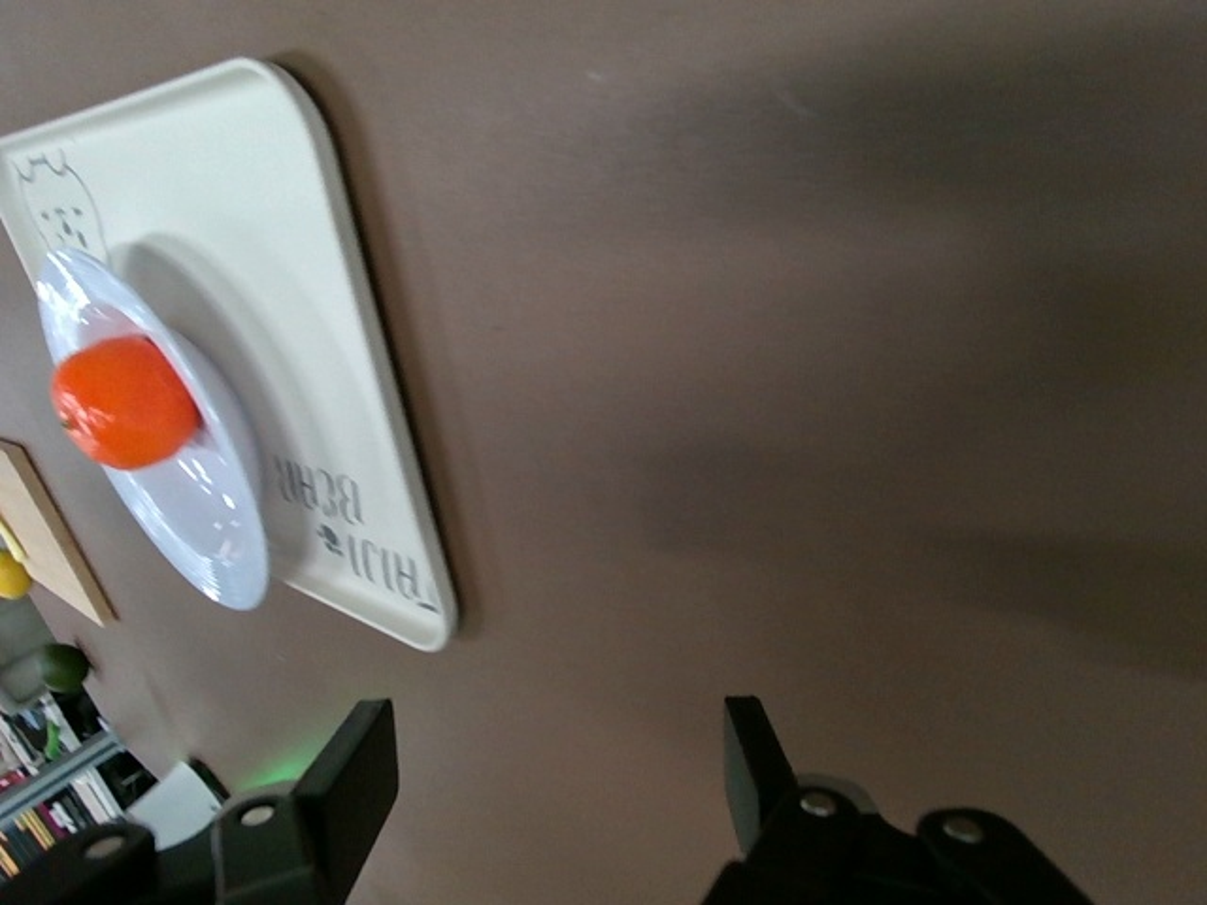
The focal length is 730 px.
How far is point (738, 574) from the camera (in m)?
0.232
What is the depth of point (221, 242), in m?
0.339
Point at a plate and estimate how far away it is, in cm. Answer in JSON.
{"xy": [195, 500], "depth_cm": 49.2}
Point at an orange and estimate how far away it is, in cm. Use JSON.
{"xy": [123, 404], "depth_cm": 38.9}
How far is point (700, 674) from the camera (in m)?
0.263
